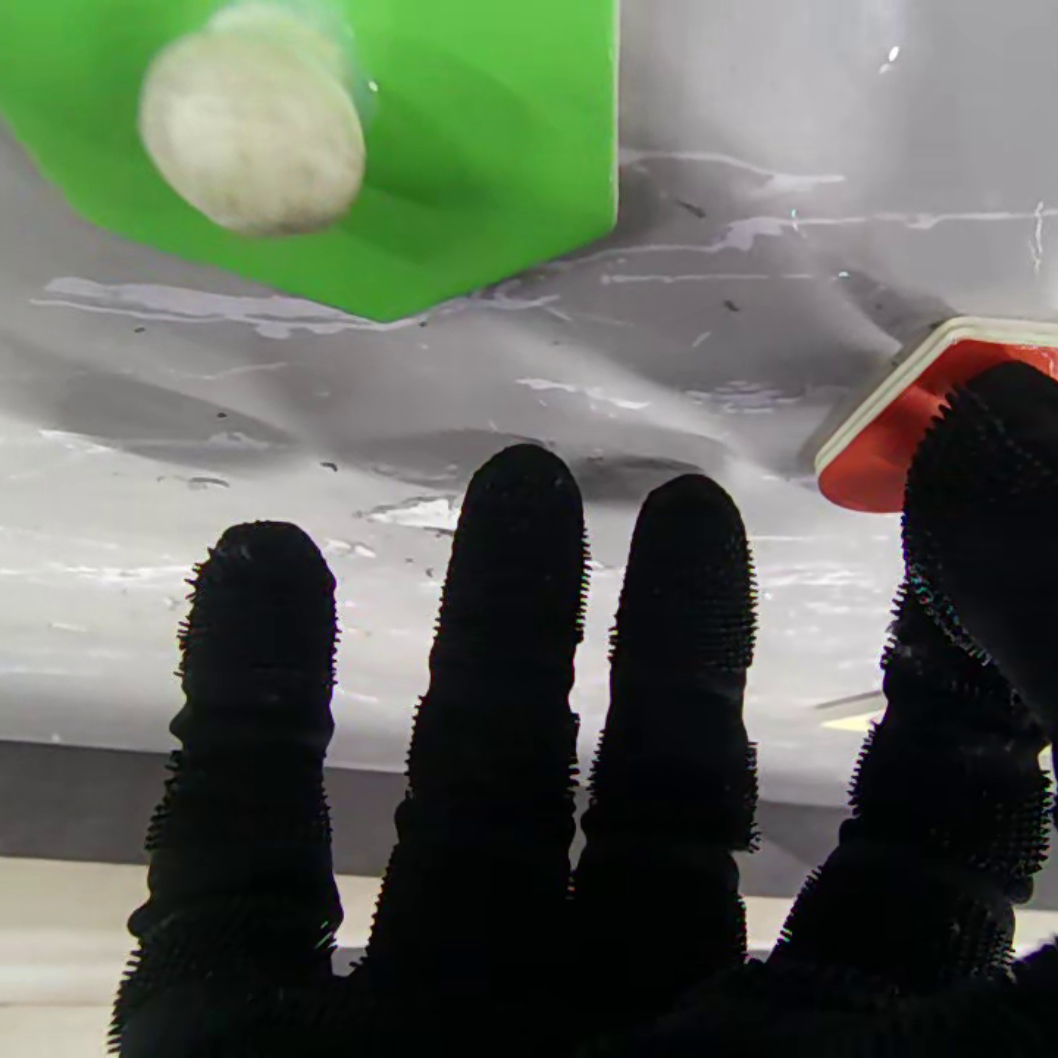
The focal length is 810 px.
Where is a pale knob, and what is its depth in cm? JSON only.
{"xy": [356, 141], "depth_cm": 5.2}
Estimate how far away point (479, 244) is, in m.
0.07
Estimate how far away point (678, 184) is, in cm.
6.7
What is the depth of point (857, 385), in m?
0.09
